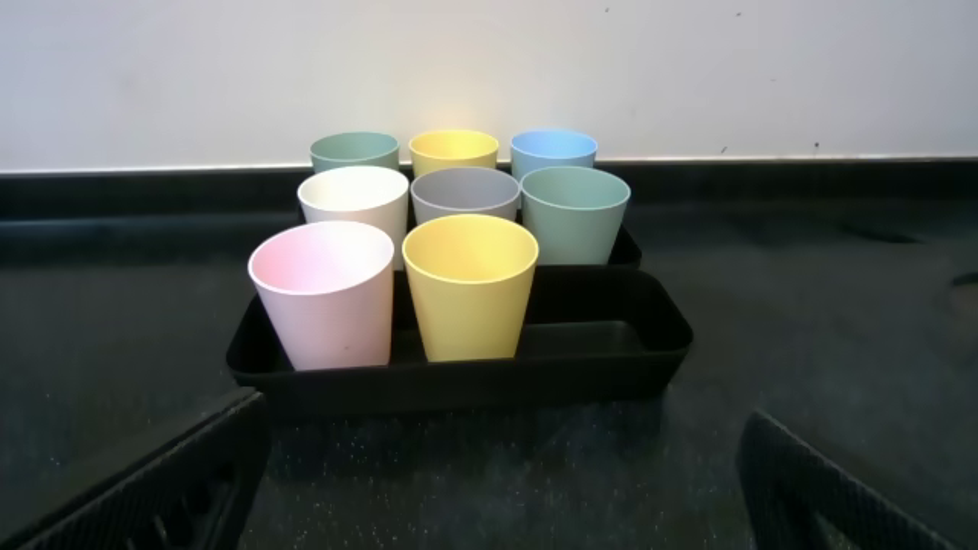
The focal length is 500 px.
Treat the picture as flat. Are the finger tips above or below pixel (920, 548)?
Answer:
above
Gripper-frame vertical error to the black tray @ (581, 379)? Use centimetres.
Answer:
down: 10.7
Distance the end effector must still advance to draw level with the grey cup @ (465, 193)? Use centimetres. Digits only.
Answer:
30.3
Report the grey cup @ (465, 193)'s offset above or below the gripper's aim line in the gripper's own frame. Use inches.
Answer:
down: 1.6
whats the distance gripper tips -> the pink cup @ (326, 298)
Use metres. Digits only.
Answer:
0.168
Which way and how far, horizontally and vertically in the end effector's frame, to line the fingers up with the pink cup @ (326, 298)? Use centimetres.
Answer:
left: 8.4 / down: 4.4
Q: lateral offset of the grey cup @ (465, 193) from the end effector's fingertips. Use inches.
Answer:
left: 1.2
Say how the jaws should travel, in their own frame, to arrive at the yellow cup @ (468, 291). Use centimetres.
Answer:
left: 1.5 / down: 4.5 / forward: 15.1
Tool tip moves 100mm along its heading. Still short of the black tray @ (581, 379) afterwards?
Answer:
yes
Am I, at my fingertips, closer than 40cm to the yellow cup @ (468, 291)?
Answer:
yes
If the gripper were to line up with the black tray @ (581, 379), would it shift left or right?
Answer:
right
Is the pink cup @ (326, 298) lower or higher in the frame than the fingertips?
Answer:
higher
